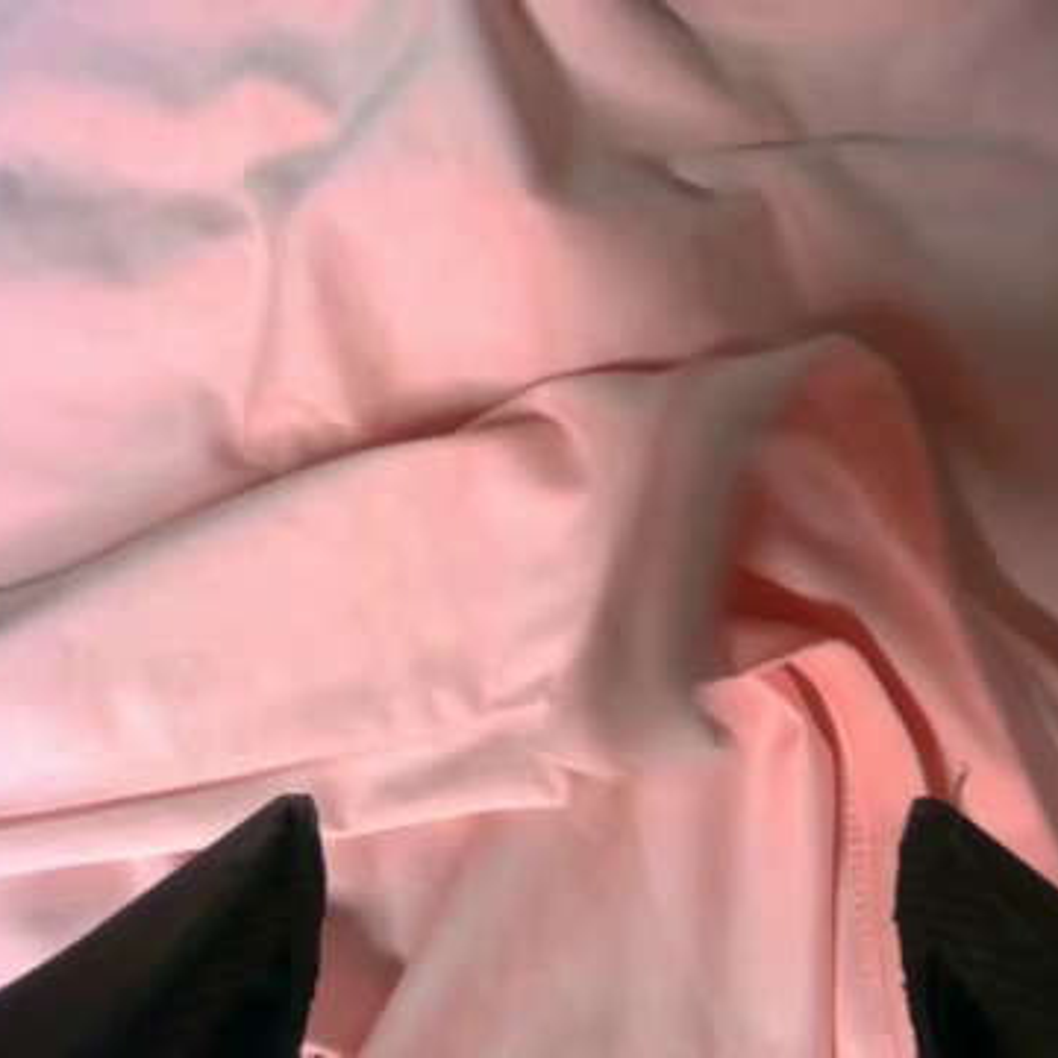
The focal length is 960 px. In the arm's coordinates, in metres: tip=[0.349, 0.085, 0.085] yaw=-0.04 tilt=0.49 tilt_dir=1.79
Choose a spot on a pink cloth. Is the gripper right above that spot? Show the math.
Pink cloth: at (603, 430)
Spot straight below the gripper: (675, 726)
Offset right in the picture ≈ -0.015 m
Offset up in the picture ≈ 0.057 m
Picture right, in the arm's axes = (cos(yaw), sin(yaw)) = (cos(-0.04), sin(-0.04)) = (0.999, -0.040)
Picture up, in the arm's axes = (-sin(yaw), cos(yaw)) = (0.040, 0.999)
Move = offset right · picture right + offset up · picture up = -0.015 · (0.999, -0.040) + 0.057 · (0.040, 0.999) = (-0.013, 0.058) m
Goal = tip + move = (0.349, 0.085) + (-0.013, 0.058) = (0.336, 0.143) m
Length of the move = √((-0.013)² + 0.058²) = 0.059 m
Lined up (within 0.02 m)? 0.059 ≥ 0.02, so no
